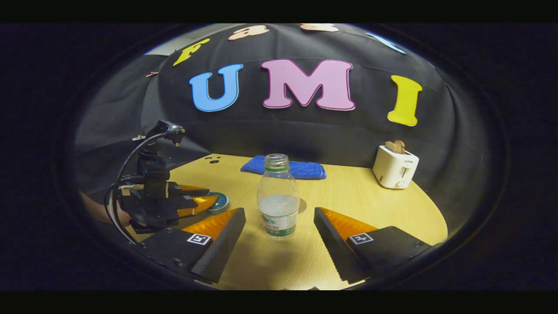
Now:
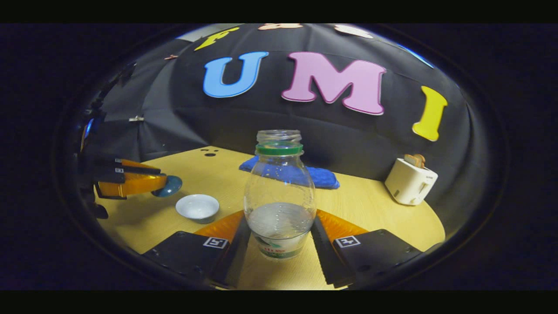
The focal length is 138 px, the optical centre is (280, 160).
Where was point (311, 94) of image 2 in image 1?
[287, 100]
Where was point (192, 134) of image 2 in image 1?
[193, 146]
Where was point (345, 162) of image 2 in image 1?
[331, 153]
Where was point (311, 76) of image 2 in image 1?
[284, 84]
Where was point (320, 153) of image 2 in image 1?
[305, 148]
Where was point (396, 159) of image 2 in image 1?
[379, 147]
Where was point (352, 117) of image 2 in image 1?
[327, 115]
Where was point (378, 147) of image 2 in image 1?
[357, 137]
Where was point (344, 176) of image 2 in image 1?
[331, 166]
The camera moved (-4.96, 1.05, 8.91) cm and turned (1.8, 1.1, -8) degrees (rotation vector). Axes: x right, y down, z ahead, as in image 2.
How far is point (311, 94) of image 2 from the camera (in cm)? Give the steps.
Match in image 1: (287, 100)
Lens distortion: too large to triangulate
Estimated depth ≈ 42.8 cm
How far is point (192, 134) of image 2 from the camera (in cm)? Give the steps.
Match in image 1: (193, 146)
Lens distortion: too large to triangulate
Estimated depth ≈ 61.8 cm
